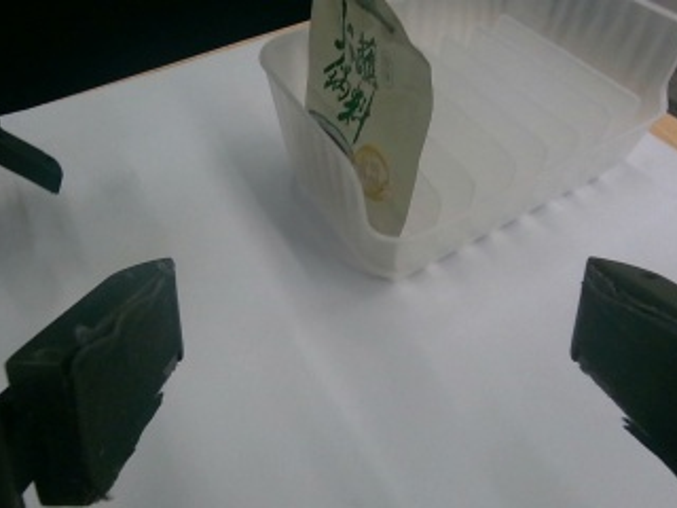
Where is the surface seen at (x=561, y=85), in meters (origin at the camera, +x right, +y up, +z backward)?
(0.141, 0.106, -0.289)

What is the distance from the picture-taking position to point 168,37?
111.0cm

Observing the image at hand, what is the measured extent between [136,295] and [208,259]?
0.219 m

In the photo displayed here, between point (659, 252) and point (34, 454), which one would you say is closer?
point (34, 454)

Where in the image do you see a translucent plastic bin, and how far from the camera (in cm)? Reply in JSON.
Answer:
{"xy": [568, 117], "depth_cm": 27.4}

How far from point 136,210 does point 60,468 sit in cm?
27.9

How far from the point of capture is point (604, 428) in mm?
220

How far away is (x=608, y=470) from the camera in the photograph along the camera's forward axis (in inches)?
8.24

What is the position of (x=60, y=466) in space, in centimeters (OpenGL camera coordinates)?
(-3.8, -2.9, -6.2)

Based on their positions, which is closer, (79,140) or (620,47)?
(620,47)

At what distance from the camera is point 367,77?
22.0 centimetres

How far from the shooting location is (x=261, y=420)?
0.752ft

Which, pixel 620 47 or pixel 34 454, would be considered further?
pixel 620 47

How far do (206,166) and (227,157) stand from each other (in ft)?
0.055

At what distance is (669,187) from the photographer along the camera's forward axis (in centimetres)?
31.0

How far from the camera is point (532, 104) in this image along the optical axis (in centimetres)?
28.3

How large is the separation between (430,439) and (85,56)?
3.857 ft

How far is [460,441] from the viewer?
8.64 inches
